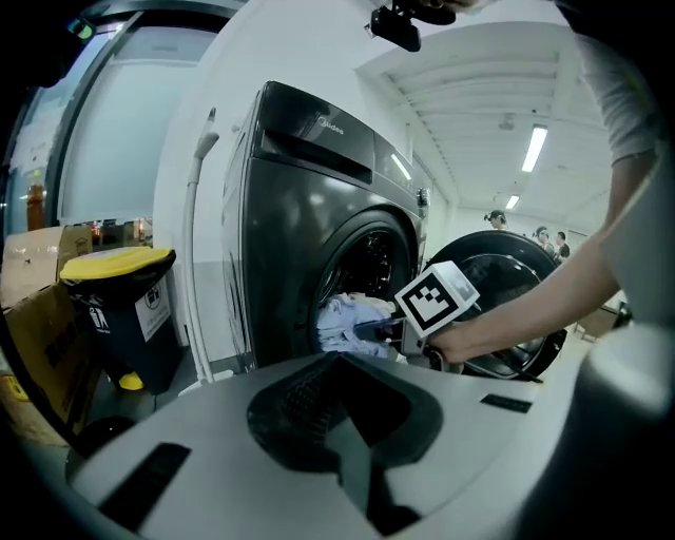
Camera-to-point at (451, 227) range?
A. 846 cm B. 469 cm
B
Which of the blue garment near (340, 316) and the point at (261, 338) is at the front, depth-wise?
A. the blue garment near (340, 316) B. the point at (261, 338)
B
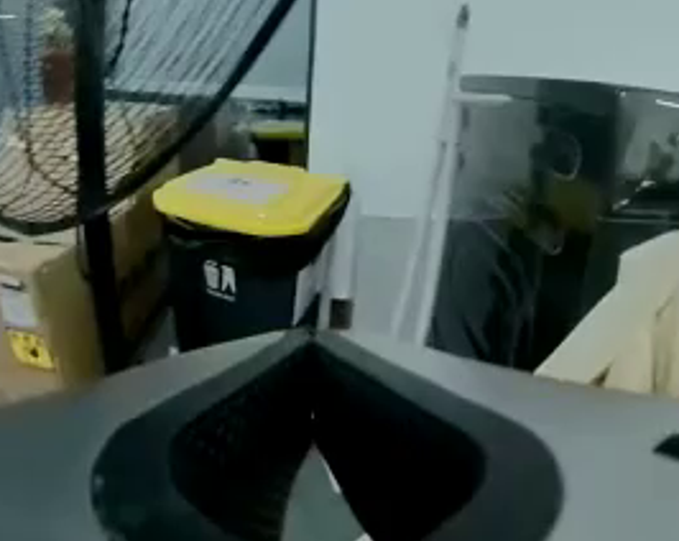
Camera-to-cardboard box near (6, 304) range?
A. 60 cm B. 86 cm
A
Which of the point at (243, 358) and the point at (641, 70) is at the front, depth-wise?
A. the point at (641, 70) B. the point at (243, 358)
B
